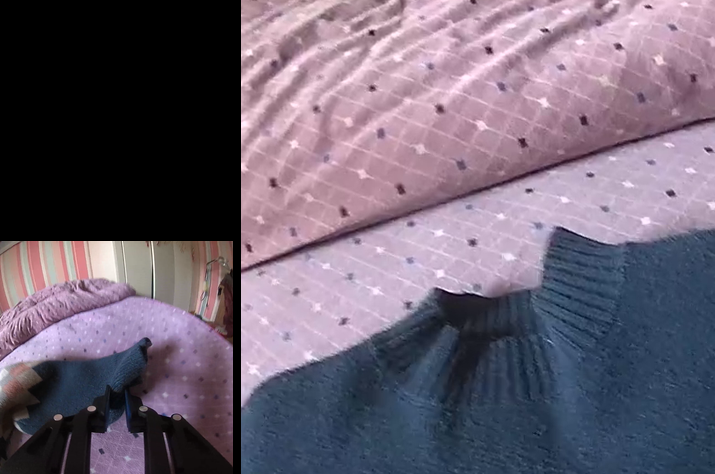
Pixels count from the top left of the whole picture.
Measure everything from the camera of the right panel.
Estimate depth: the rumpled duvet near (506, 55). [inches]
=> 18.0 in.
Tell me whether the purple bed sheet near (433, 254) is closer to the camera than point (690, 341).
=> No.
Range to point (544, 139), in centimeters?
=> 45.2 cm.
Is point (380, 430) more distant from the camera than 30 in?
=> No.
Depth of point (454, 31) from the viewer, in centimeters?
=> 49.0 cm.
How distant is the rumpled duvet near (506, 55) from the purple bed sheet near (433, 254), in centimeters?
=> 17.9 cm.
